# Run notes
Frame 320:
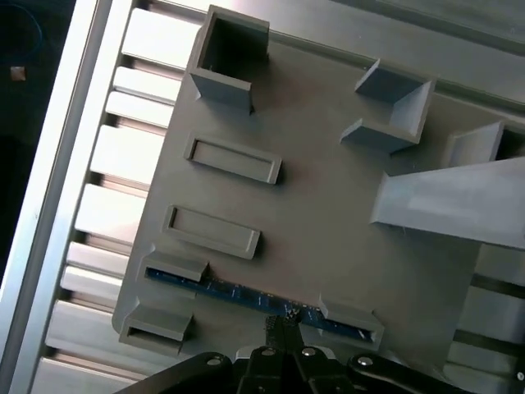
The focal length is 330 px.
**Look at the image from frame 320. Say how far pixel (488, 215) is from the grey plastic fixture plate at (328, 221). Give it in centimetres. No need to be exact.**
11 centimetres

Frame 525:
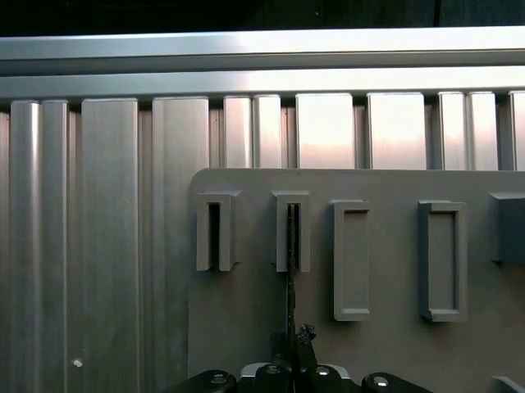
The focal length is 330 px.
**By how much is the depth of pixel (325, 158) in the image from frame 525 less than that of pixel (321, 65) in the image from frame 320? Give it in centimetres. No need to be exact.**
3 centimetres

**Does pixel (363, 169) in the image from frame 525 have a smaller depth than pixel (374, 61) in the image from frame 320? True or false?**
True

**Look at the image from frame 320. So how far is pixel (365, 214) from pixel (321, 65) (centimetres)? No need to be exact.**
10 centimetres

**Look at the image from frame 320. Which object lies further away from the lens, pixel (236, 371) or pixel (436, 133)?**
Pixel (436, 133)

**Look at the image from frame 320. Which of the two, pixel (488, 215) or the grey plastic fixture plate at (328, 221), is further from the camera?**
The grey plastic fixture plate at (328, 221)

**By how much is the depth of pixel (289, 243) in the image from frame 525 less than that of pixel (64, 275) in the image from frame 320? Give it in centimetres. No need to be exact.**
6 centimetres

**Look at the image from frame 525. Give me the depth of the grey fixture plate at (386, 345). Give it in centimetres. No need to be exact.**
17 centimetres

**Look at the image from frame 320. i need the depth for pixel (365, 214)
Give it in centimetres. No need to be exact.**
21 centimetres

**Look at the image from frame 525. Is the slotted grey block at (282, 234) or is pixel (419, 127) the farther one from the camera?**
Pixel (419, 127)

